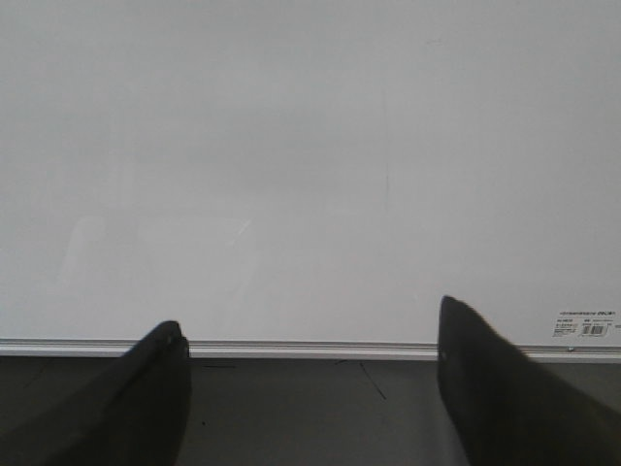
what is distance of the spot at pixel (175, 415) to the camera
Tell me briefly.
Its depth is about 10.4 cm.
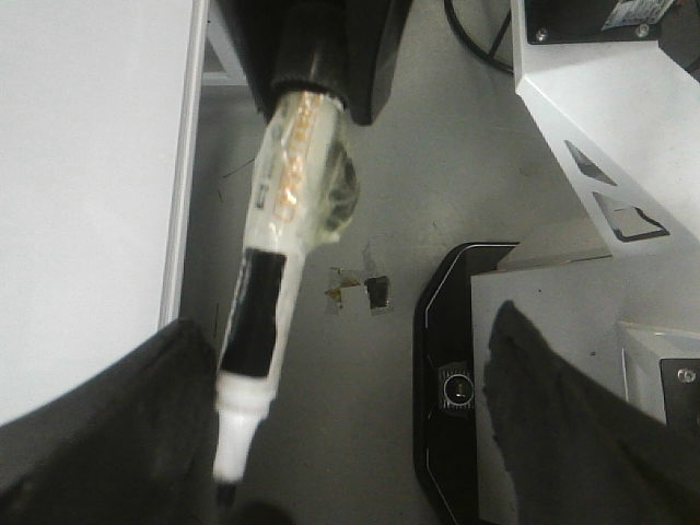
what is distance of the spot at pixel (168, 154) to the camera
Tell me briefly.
Its depth is about 46.4 cm.
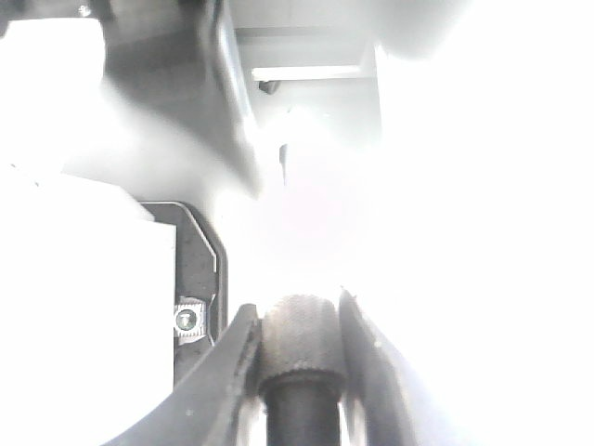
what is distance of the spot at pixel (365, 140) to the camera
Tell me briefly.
Its depth is about 117.3 cm.
